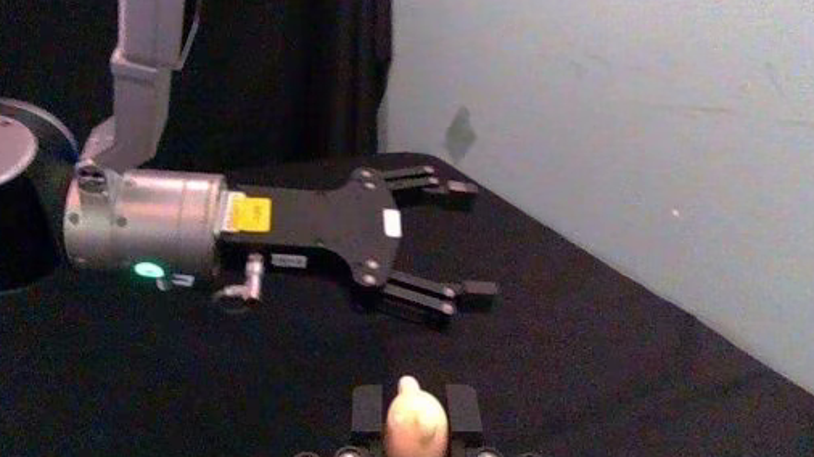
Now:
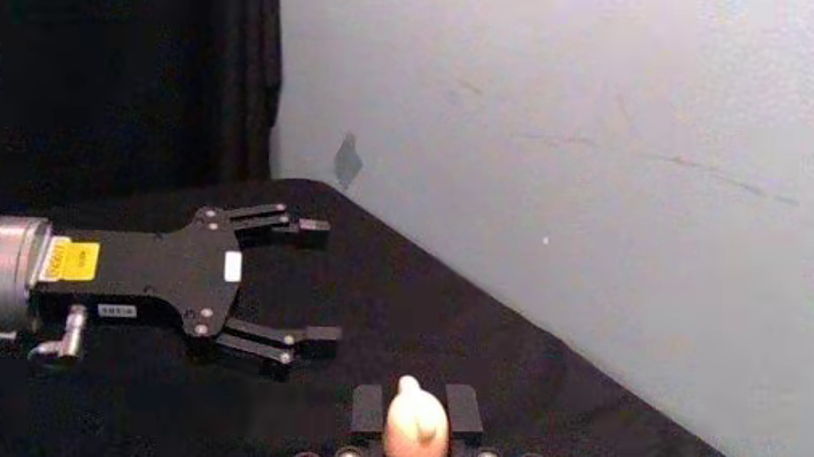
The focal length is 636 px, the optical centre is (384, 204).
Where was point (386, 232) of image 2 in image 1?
[501, 205]
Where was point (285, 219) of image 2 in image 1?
[434, 181]
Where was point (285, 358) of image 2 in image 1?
[447, 308]
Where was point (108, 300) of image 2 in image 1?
[282, 250]
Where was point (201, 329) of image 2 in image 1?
[369, 279]
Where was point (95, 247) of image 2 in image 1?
[267, 202]
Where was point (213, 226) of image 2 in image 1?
[369, 185]
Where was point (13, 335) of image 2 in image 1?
[190, 281]
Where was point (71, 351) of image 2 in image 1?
[254, 294]
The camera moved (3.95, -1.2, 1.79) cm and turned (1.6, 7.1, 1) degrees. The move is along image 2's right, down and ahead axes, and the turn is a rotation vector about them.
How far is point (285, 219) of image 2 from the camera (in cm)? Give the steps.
Match in image 1: (434, 181)
Lens distortion: small
Without the rotation = (434, 181) rotated by (-1.6, -7.1, -1) degrees = (355, 199)
Shift in x = 355 - 285 = 70 px
Pixels from centre = 355 - 384 = -29 px
Depth = (focal length × move right - pixels from centre × move ahead) / shift = (636 × 3.95 - (-29) × 1.79) / 70 = (2512.2 - (-51.91)) / 70 = 2564.11 / 70 = 36.6 cm
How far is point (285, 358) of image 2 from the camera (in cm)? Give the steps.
Match in image 1: (447, 308)
Lens distortion: small
Without the rotation = (447, 308) rotated by (-1.6, -7.1, -1) degrees = (370, 325)
Shift in x = 370 - 285 = 85 px
Pixels from centre = 370 - 384 = -14 px
Depth = (focal length × move right - pixels from centre × move ahead) / shift = (636 × 3.95 - (-14) × 1.79) / 85 = (2512.2 - (-25.06)) / 85 = 2537.26 / 85 = 29.9 cm
